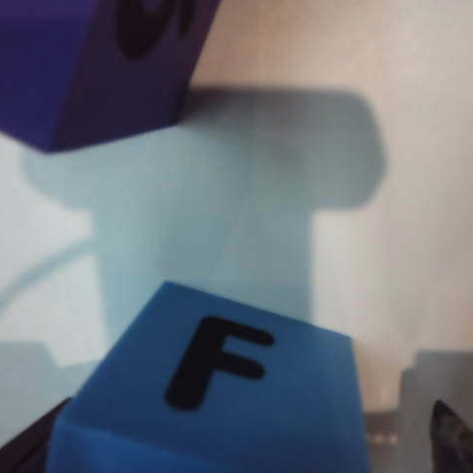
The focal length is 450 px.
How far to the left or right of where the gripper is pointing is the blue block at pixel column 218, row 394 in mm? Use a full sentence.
The lateral shift required before the jaws line up with the blue block at pixel column 218, row 394 is 5 mm to the left.

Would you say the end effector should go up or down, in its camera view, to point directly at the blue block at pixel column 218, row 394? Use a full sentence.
The gripper, to aim squarely at the blue block at pixel column 218, row 394, must move in the image up.

